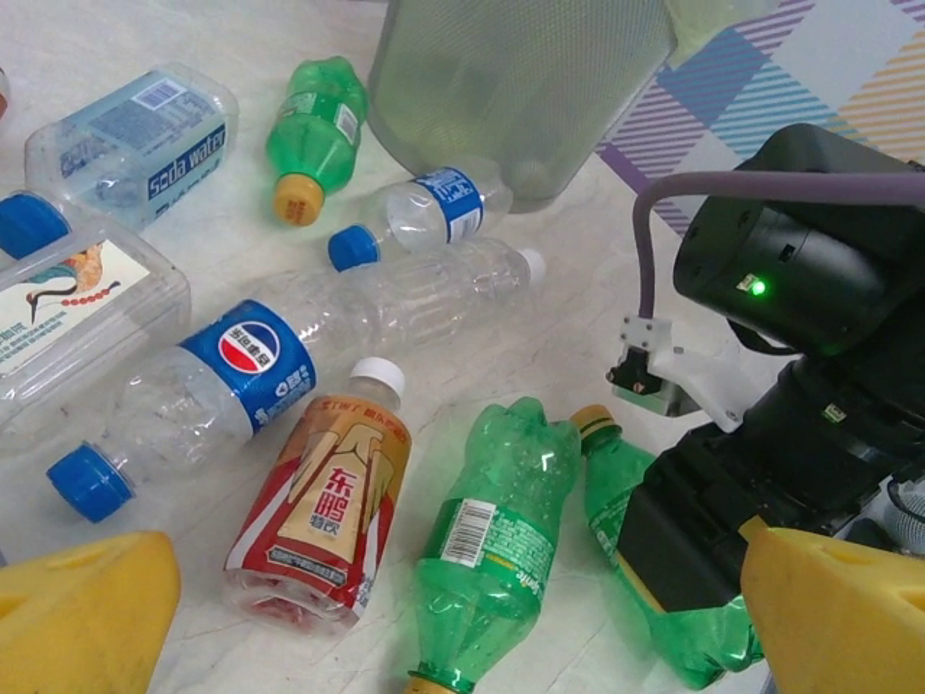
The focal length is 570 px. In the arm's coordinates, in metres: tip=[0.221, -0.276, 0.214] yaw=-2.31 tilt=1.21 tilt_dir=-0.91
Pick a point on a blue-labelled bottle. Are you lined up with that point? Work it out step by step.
Blue-labelled bottle: pixel (253, 354)
Spot straight below the gripper: below the image
Offset right in the image ≈ -0.042 m
Offset up in the image ≈ 0.134 m
Image right, in the arm's axes = (cos(yaw), sin(yaw)) = (cos(-2.31), sin(-2.31)) = (-0.674, -0.739)
Image up, in the arm's axes = (-sin(yaw), cos(yaw)) = (0.739, -0.674)
Move = offset right × image right + offset up × image up = -0.042 × (-0.674, -0.739) + 0.134 × (0.739, -0.674) = (0.127, -0.059) m
Goal = tip + move = (0.221, -0.276) + (0.127, -0.059) = (0.348, -0.335) m
Length of the move = √(0.127² + (-0.059)²) = 0.140 m
Lined up (within 0.02 m)? 0.140 ≥ 0.02, so no
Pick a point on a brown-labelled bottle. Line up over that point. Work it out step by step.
Brown-labelled bottle: pixel (325, 499)
Spot straight below the gripper: below the image
Offset right in the image ≈ 0.001 m
Offset up in the image ≈ 0.071 m
Image right, in the arm's axes = (cos(yaw), sin(yaw)) = (cos(-2.31), sin(-2.31)) = (-0.674, -0.739)
Image up, in the arm's axes = (-sin(yaw), cos(yaw)) = (0.739, -0.674)
Move = offset right × image right + offset up × image up = 0.001 × (-0.674, -0.739) + 0.071 × (0.739, -0.674) = (0.052, -0.049) m
Goal = tip + move = (0.221, -0.276) + (0.052, -0.049) = (0.273, -0.325) m
Length of the move = √(0.052² + (-0.049)²) = 0.071 m
Lined up before moving (within 0.02 m)? 0.071 ≥ 0.02, so no
